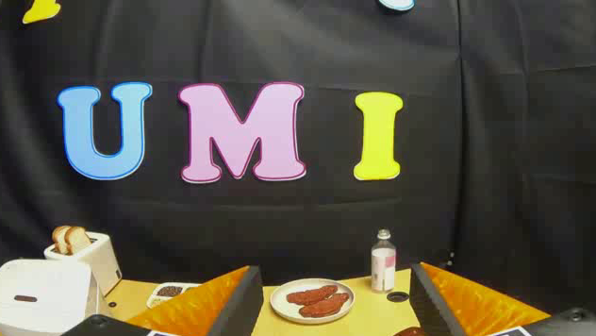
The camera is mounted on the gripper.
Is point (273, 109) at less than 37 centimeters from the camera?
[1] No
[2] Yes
1
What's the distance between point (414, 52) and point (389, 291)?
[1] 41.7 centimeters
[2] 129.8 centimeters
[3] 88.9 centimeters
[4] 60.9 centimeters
3
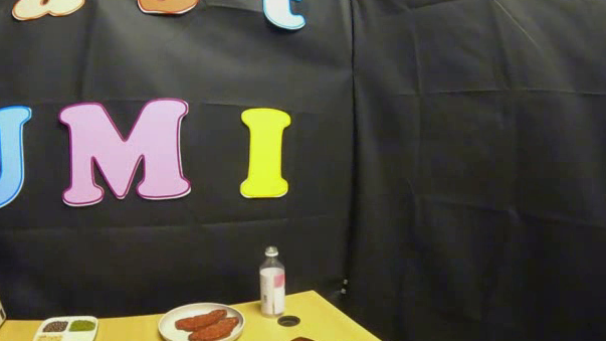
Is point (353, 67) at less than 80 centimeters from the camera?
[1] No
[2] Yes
1
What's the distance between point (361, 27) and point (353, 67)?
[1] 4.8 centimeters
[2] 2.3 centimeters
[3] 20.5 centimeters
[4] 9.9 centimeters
3
